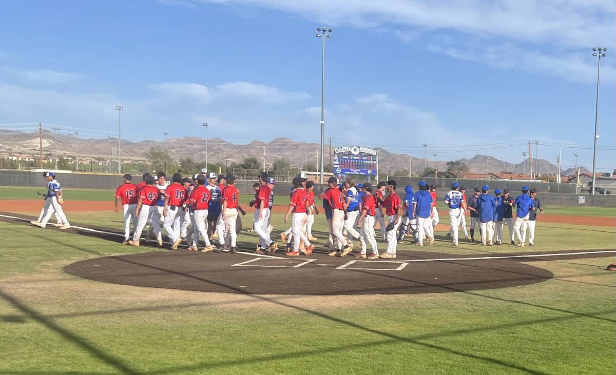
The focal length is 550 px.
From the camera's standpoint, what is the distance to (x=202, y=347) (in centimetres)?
587

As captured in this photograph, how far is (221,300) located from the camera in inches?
326

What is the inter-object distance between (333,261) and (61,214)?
33.5ft

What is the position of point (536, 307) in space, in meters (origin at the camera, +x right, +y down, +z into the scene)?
(3.42, 1.79, 8.25)

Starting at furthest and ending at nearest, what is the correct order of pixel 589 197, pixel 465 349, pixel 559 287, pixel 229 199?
pixel 589 197 → pixel 229 199 → pixel 559 287 → pixel 465 349

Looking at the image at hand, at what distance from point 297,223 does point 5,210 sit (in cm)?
1891

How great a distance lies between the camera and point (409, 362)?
5484 mm

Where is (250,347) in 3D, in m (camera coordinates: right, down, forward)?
(-0.62, 1.71, 5.89)

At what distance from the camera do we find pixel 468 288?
977cm

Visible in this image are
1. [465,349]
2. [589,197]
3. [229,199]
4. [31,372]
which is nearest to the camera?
[31,372]

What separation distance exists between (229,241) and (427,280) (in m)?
6.05

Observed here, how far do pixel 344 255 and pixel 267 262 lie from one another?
2.44m

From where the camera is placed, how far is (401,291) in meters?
9.35

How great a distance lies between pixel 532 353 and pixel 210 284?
5476mm

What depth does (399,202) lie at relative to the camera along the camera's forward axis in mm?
13742

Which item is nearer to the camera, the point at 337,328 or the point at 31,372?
the point at 31,372

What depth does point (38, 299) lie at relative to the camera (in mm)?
8023

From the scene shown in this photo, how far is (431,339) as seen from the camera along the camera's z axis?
6359mm

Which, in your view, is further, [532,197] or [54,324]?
[532,197]

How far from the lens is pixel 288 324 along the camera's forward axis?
22.7 feet

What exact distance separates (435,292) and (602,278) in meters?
4.28

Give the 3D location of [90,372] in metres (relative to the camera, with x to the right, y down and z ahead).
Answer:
(-1.98, 1.69, 5.02)

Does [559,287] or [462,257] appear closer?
[559,287]
